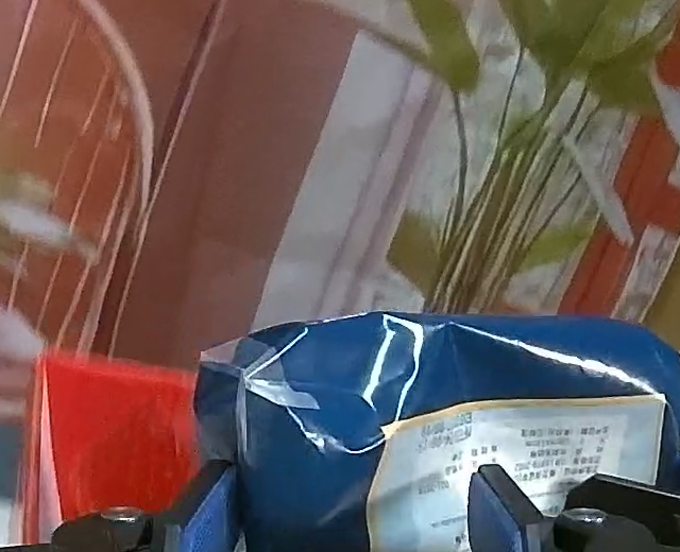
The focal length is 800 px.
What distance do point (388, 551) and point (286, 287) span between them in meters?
0.508

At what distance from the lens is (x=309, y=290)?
64.8 cm

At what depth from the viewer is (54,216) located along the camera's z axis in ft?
1.846

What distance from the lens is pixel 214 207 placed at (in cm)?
59.8

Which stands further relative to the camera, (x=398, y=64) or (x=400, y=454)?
(x=398, y=64)

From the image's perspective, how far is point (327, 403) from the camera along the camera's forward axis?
13.7 cm

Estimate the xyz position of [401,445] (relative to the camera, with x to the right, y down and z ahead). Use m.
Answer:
(0.011, 0.030, 0.138)

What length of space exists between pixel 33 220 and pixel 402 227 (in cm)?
29.2

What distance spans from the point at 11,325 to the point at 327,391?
0.513m

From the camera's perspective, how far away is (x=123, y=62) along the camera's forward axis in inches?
21.08

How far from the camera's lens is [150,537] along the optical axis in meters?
0.102

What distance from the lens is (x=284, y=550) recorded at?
0.441ft

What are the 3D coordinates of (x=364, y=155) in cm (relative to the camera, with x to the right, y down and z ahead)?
(1.9, -9.4, 61.5)

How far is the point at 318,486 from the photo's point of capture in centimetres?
13.3

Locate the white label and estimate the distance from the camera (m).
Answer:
(427, 525), 0.138 m

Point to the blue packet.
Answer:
(427,425)

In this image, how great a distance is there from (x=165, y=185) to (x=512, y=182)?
0.287 m

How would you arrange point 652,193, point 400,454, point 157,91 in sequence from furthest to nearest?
point 652,193
point 157,91
point 400,454

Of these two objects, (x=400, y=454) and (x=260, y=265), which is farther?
(x=260, y=265)
